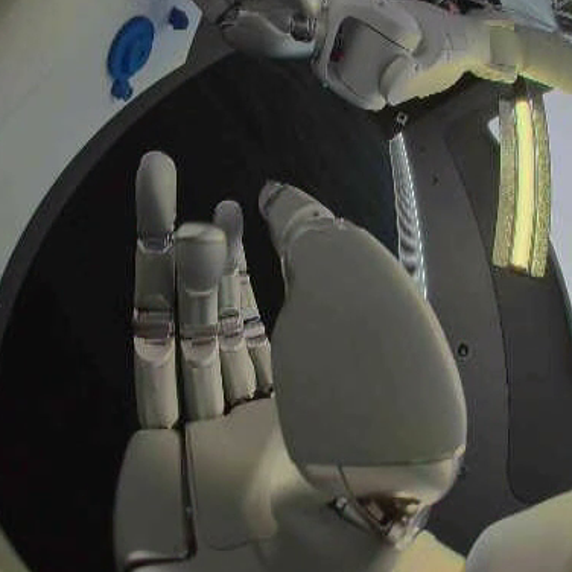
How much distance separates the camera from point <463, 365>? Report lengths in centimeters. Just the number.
91.1
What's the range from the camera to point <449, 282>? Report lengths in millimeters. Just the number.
1143
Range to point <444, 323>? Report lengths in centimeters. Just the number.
108.2
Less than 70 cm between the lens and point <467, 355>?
nope
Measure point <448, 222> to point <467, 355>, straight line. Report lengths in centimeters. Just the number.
84.2
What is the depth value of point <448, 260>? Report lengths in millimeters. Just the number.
1194
